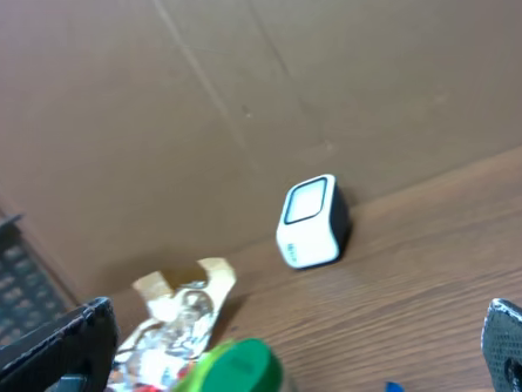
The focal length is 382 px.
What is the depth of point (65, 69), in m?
0.714
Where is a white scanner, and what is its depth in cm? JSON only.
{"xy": [311, 223], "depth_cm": 53.4}
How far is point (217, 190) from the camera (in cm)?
74.1
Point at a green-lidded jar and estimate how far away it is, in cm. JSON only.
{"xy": [238, 366], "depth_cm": 31.1}
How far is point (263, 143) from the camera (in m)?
0.672
